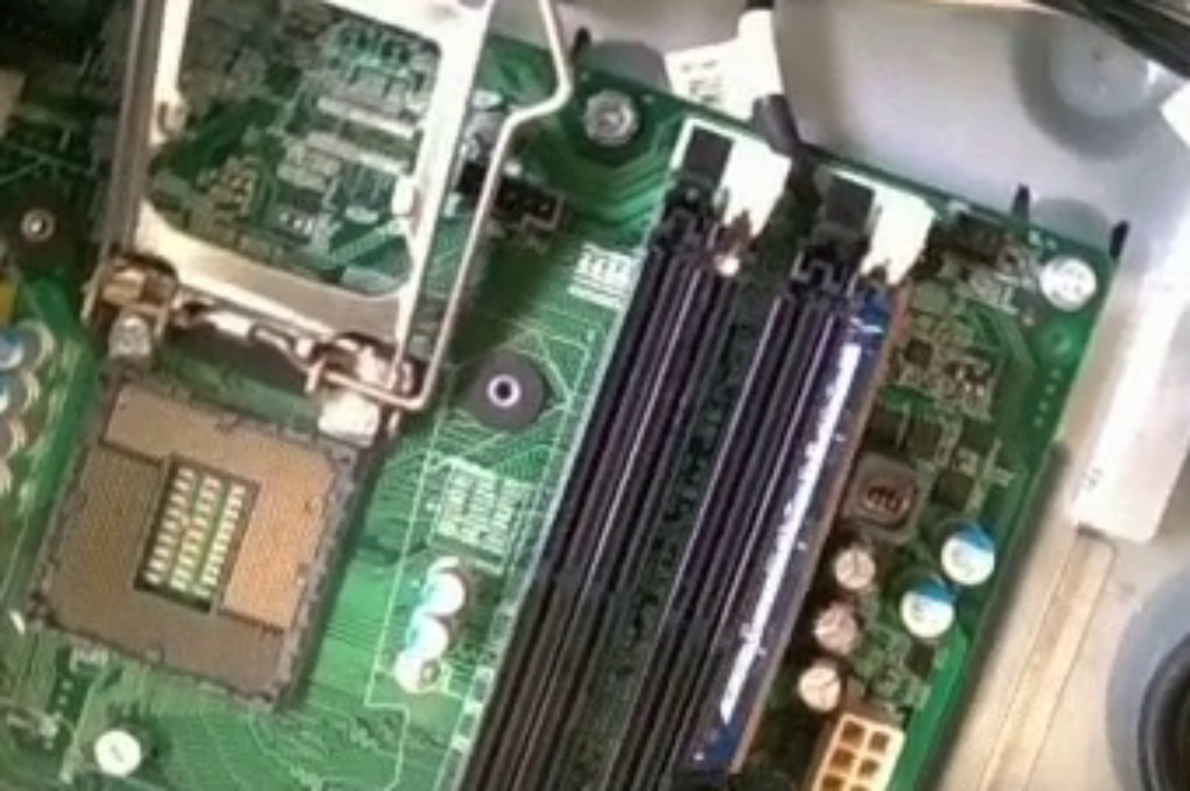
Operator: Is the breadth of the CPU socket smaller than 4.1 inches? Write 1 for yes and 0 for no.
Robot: 1
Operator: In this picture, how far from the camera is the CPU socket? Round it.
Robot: 8 inches, roughly.
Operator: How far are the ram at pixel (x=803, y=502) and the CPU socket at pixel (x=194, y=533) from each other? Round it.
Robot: ~4 inches
